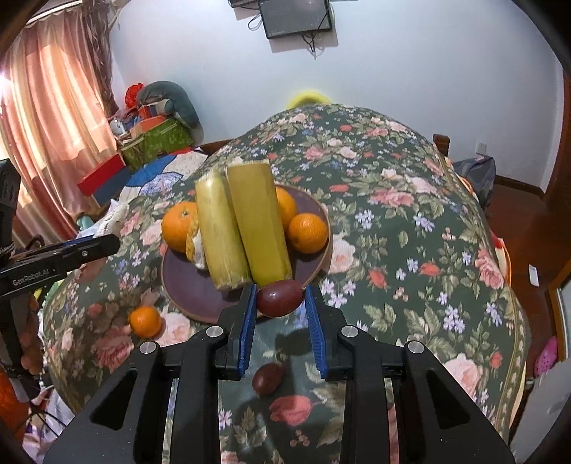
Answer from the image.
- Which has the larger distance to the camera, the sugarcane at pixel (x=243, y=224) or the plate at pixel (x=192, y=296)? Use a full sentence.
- Of the sugarcane at pixel (x=243, y=224) and the plate at pixel (x=192, y=296), the one sitting further away is the plate.
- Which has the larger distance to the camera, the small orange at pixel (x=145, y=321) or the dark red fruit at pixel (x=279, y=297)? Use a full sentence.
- Of the small orange at pixel (x=145, y=321) and the dark red fruit at pixel (x=279, y=297), the one sitting further away is the small orange.
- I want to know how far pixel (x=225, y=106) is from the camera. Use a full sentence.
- In camera coordinates, pixel (x=225, y=106) has a depth of 138.1cm.
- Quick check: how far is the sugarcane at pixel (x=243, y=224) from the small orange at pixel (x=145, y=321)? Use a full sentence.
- The Euclidean distance from the sugarcane at pixel (x=243, y=224) to the small orange at pixel (x=145, y=321) measures 12.9cm.
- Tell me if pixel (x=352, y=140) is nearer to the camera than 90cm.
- yep
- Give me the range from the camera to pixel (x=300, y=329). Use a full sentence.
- Pixel (x=300, y=329) is at a depth of 16.0cm.
